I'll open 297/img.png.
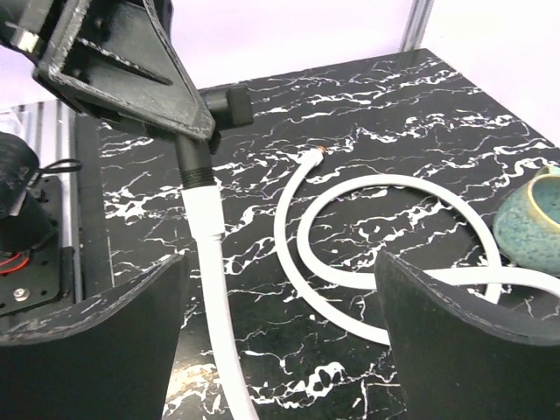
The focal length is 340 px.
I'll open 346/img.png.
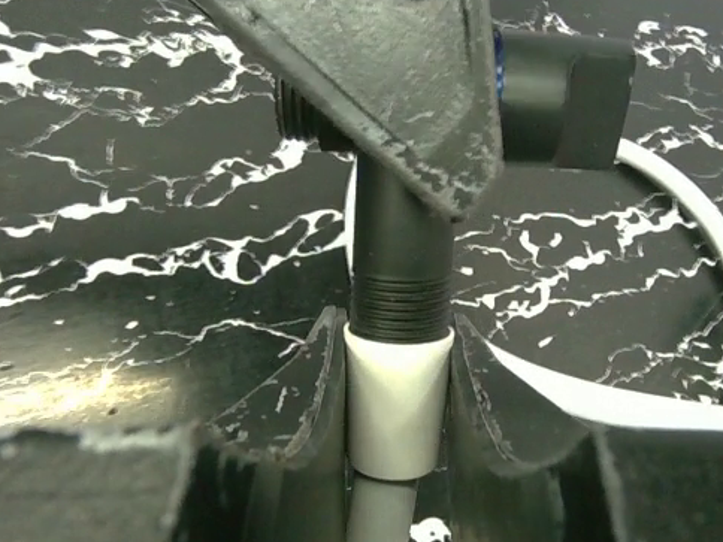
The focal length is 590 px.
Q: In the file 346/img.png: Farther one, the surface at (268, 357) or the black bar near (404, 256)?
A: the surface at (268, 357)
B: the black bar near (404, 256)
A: A
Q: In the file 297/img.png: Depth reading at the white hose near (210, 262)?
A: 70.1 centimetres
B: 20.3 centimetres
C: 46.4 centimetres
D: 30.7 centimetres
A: B
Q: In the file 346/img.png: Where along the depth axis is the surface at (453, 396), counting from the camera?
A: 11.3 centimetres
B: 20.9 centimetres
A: A
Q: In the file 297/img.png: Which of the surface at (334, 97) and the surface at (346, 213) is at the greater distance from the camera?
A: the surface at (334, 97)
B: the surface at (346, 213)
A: A
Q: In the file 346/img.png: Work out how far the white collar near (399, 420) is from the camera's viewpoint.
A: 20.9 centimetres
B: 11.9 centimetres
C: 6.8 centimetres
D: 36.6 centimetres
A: B
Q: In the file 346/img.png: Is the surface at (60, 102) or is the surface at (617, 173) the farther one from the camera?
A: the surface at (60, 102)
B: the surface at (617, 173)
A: B
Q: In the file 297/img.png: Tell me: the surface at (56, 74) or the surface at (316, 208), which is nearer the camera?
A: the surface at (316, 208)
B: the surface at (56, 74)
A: B
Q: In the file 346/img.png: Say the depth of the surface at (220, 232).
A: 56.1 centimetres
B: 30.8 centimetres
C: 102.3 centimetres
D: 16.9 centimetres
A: B
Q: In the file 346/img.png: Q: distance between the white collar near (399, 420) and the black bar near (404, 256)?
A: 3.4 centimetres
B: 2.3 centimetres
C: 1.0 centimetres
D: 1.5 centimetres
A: A
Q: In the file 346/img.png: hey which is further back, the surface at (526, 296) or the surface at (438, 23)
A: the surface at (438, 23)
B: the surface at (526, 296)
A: B
